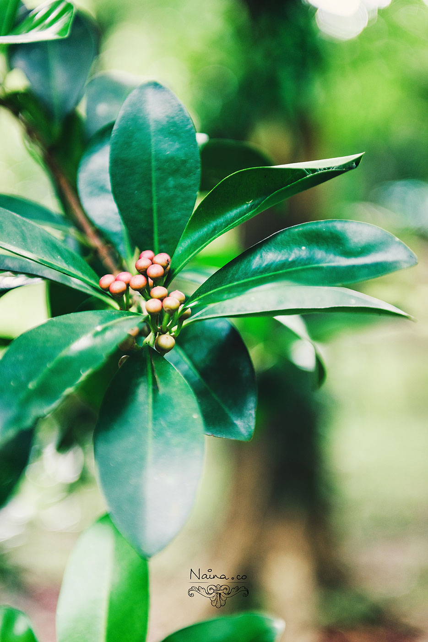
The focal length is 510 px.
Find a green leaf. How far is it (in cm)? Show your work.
Pixel: (309, 259)
Opposite edges: (192, 295), (403, 243)
Span in the image = √((403 − 192)² + (295 − 243)²) = 217 px
Real span ≈ 9.5 cm
Depth = focal length × real span / span in the image = 510 × 9.5 / 217 = 22.3 cm
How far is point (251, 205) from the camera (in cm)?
21.7
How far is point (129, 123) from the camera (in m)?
0.235
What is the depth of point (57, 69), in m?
0.330
